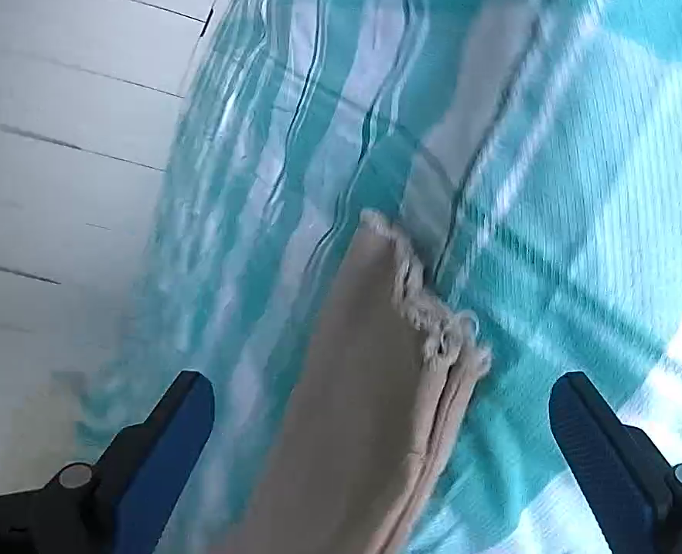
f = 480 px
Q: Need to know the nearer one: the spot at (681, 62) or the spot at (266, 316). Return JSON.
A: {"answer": "spot at (681, 62)"}
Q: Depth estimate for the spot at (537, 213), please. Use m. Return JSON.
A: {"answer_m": 0.148}
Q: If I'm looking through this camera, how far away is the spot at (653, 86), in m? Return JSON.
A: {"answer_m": 0.117}
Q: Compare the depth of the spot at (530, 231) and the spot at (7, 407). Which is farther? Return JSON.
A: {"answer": "spot at (7, 407)"}
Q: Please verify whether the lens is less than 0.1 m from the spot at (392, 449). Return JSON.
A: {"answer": false}
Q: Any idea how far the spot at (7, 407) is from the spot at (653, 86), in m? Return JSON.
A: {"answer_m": 2.693}
